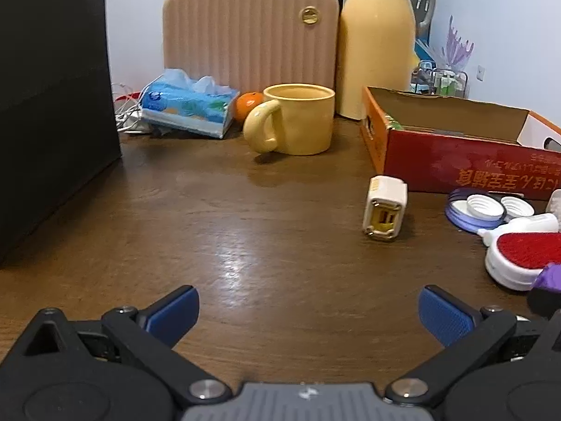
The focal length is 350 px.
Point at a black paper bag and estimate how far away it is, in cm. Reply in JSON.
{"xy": [25, 79], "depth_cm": 23.1}
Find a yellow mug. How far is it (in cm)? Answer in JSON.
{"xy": [295, 119], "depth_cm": 42.0}
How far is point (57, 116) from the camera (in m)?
0.290
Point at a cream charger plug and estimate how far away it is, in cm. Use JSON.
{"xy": [384, 209], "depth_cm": 28.9}
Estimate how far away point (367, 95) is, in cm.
46.9
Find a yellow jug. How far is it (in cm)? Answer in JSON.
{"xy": [379, 33], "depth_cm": 51.7}
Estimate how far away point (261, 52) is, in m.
0.532
